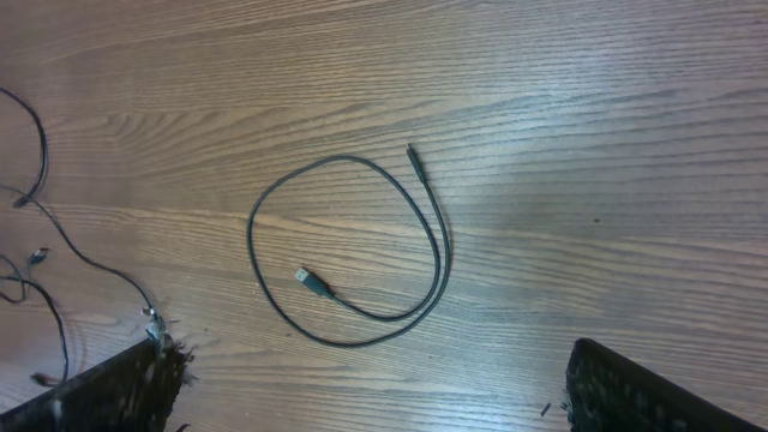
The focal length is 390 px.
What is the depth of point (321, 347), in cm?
43.9
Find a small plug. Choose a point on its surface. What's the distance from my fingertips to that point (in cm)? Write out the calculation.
Where the fingertips would meet: pixel (379, 357), depth ≈ 9.5 cm
Small plug: pixel (307, 277), depth ≈ 42.7 cm
Forward = object depth - fingertip depth = 42.7 - 9.5 = 33.2 cm
Right of the fingertips ≈ -8.0 cm
Down from the fingertips ≈ 3.5 cm
Straight-line distance = √(forward² + right² + down²) = √(33.2² + (-8.0)² + 3.5²) = 34.3 cm
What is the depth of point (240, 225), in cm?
45.9
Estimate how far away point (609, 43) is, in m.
0.313
